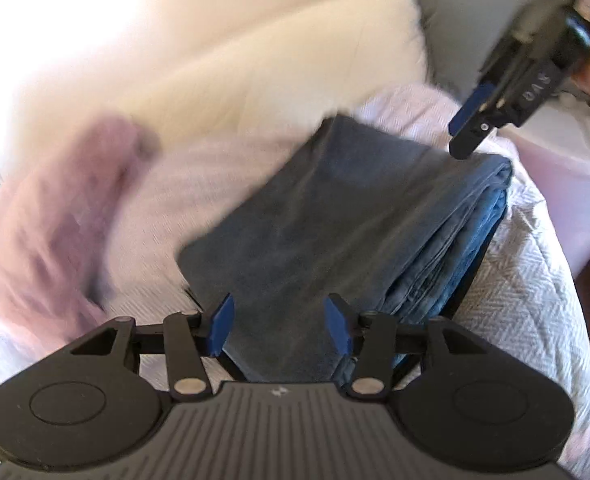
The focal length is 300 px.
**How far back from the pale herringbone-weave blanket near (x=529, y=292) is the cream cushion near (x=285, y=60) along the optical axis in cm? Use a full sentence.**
In this image, the cream cushion near (x=285, y=60) is behind the pale herringbone-weave blanket near (x=529, y=292) by roughly 27.7 centimeters.

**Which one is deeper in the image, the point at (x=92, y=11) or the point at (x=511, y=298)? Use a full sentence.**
In terms of distance to the camera, between the point at (x=511, y=298) and the point at (x=92, y=11) the larger belongs to the point at (x=92, y=11).

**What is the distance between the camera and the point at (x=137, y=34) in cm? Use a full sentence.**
Along the camera's viewing axis, the point at (x=137, y=34) is 51.9 centimeters out.

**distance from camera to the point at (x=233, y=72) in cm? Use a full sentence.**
The point at (x=233, y=72) has a depth from the camera of 50.4 centimeters.

